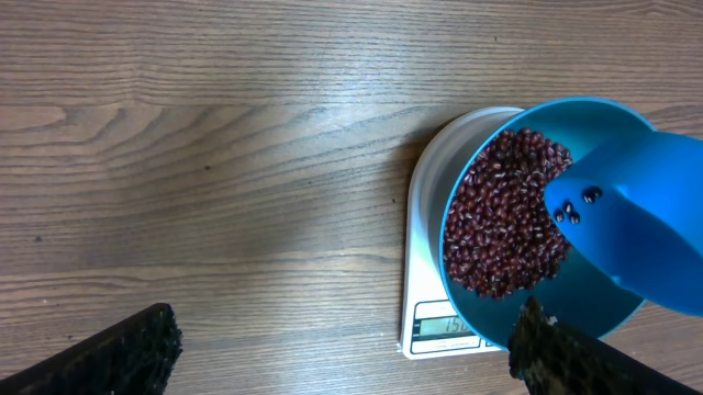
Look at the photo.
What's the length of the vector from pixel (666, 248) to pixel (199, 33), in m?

0.311 m

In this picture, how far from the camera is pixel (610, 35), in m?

0.314 m

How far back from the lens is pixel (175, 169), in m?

0.272 m

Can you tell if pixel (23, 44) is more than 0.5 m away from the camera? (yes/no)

no

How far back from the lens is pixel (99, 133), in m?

0.259 m

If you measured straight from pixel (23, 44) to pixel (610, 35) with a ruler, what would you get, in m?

0.461 m

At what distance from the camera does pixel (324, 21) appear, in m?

0.272 m

